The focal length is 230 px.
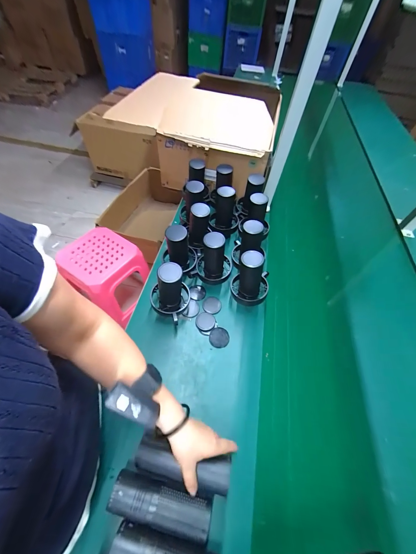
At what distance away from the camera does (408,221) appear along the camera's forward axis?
2.878 ft

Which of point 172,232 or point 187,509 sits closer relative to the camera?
point 187,509

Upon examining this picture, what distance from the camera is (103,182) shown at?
81.41 inches

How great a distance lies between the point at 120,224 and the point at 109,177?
0.540 metres

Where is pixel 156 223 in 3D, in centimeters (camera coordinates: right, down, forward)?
(-39.3, -40.5, 172.9)

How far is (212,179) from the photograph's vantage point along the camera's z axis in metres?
0.856

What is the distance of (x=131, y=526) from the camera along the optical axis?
1.150 feet

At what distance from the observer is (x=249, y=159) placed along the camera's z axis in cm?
74.4

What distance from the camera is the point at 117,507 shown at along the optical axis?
357 millimetres

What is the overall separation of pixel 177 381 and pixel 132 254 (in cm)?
70.6

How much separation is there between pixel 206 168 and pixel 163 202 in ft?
3.237

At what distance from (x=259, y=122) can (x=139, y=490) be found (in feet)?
3.748

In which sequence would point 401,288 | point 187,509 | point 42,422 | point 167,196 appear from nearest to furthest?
point 42,422
point 187,509
point 401,288
point 167,196

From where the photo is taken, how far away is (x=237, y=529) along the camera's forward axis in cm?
40.8

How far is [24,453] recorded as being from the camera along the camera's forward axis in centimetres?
16.5

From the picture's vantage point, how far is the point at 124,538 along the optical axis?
0.340 m

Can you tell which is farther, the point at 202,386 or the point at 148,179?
the point at 148,179

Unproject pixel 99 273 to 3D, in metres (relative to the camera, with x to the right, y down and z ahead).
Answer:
(-0.479, -0.016, 0.998)

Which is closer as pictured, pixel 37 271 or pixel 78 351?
pixel 37 271

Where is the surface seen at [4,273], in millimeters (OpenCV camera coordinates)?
(-172, -3, 192)

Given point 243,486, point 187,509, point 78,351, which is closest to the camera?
point 78,351

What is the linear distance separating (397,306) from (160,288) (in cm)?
115.2

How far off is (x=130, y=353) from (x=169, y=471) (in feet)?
0.756
